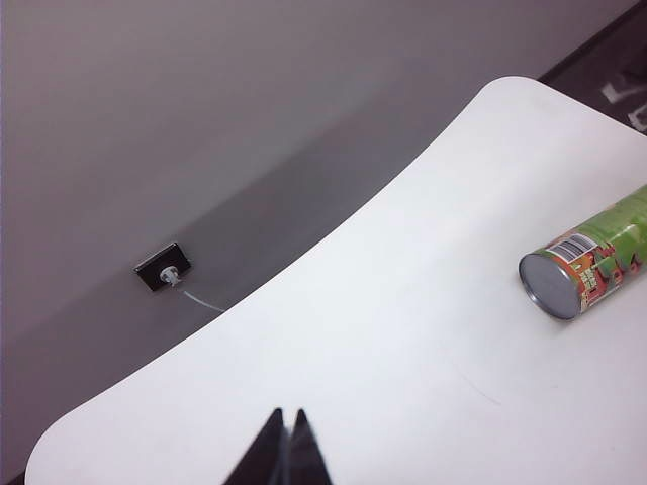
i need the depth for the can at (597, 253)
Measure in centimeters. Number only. 38.8
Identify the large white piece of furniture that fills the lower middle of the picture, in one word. Table
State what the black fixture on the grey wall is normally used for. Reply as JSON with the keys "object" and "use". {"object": "wall socket", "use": "supplying electrical power to plugged-in devices"}
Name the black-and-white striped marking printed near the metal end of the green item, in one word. Barcode
